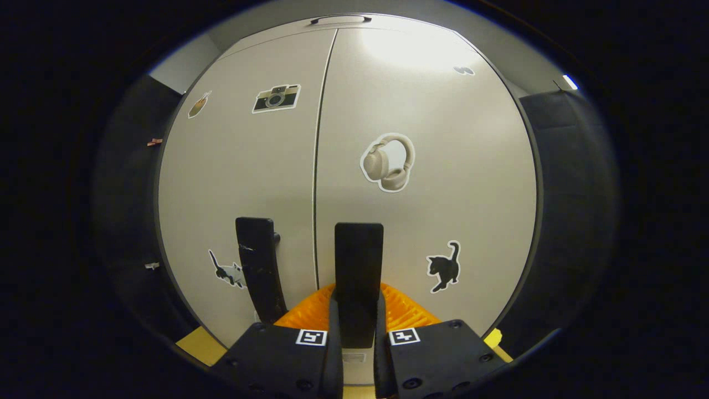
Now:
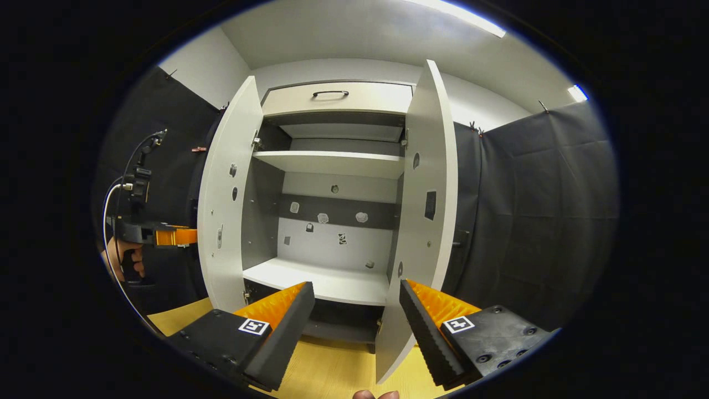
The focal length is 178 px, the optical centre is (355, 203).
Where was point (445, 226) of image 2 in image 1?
moved
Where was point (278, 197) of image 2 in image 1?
hidden
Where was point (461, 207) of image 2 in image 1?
hidden
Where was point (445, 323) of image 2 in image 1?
on the gripper
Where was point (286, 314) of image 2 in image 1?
on the gripper
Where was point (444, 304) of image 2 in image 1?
on the gripper
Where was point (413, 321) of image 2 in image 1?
on the gripper
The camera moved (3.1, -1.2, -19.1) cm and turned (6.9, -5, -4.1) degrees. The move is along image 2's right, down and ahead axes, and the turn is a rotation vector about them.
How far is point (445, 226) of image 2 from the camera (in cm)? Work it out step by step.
Match in image 1: it moved, so can't triangulate
Depth ~ 16.3 cm
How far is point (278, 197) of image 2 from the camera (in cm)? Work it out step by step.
Match in image 1: hidden, so can't triangulate
Depth ~ 69.7 cm
